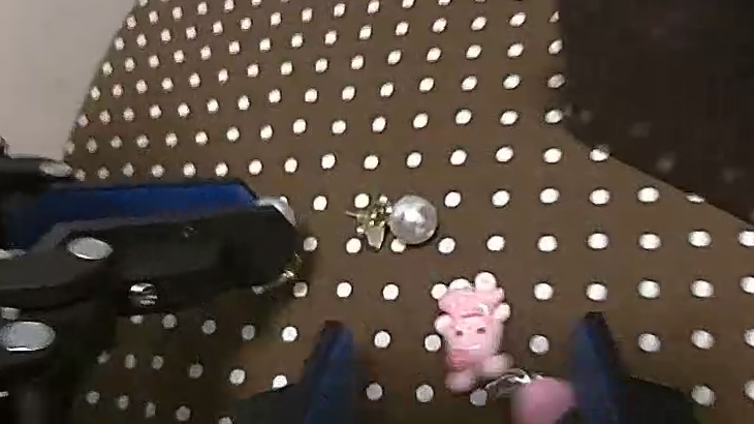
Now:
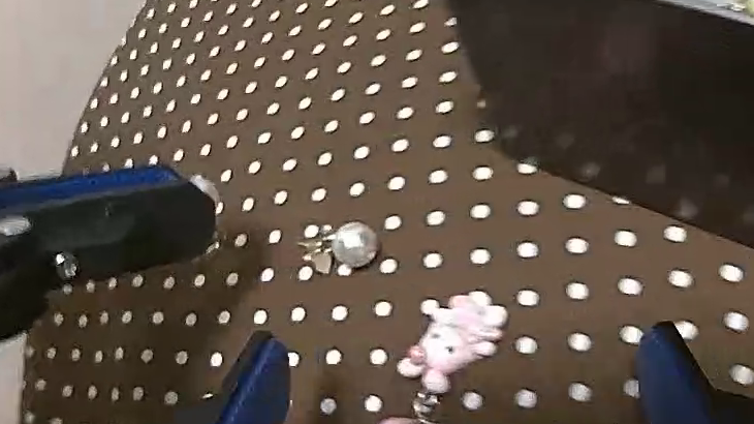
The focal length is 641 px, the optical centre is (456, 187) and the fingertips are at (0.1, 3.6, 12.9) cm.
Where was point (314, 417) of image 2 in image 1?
[358, 403]
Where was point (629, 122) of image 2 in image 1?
[710, 116]
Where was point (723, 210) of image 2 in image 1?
out of view
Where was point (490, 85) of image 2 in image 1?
[574, 63]
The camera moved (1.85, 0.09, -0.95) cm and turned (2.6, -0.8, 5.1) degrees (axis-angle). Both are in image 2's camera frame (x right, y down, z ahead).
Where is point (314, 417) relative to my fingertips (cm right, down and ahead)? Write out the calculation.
Same point in image 1: (358, 403)
Lens distortion: significant, but it mostly cancels in the depth
Corrected for the turn = (358, 403) rotated by (-2.6, 0.8, -5.1) degrees = (387, 443)
Shift in x = 387 - 314 = 73 px
Pixels from centre = 387 - 456 = -69 px
Depth = (focal length * move right - pixels from centre * move ahead) / shift = (641 * 1.85 - (-69) * (-0.95)) / 73 = (1185.85 - 65.55) / 73 = 1120.3 / 73 = 15.3 cm
Right of the camera ~ -3.6 cm
Down from the camera ~ 5.8 cm
From the fingertips = (right, down, depth) - fingertips = (-3.6, 5.8, 15.3) - (0.1, 3.6, 12.9) = (-3.7, 2.2, 2.4) cm
Would the fingertips close on that exact spot? no
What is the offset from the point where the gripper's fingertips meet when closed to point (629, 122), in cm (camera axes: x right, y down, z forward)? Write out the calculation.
Same point in image 1: (710, 116)
Lens distortion: too large to triangulate
Depth by eye ~ 12.7 cm
Right of the camera = (x - centre x) * depth / focal length = (629 - 456) * 12.7 / 641 = 3.4 cm
Down from the camera = (y - centre y) * depth / focal length = (122 - 187) * 12.7 / 641 = -1.3 cm
From the fingertips = (right, down, depth) - fingertips = (3.4, -1.3, 12.7) - (0.1, 3.6, 12.9) = (3.3, -4.9, -0.2) cm
Would the fingertips close on that exact spot? no
